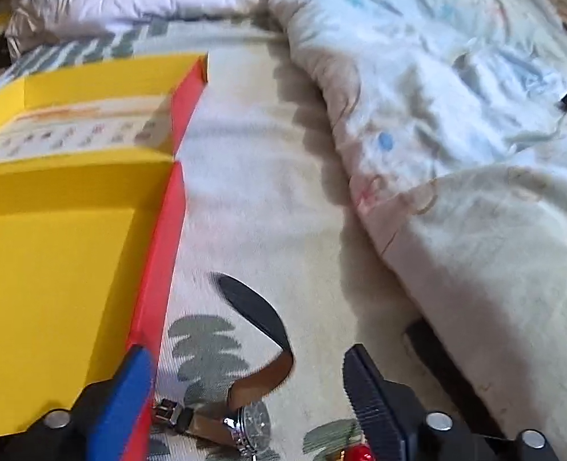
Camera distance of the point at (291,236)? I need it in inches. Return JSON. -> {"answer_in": 12.1}
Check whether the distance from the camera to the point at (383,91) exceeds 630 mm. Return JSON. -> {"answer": false}
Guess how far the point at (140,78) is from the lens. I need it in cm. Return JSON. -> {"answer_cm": 47.0}
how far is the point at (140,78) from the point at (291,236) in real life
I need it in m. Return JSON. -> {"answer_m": 0.360}
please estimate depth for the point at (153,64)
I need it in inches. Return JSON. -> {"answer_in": 18.4}
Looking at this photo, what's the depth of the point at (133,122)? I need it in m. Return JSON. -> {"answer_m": 0.361}
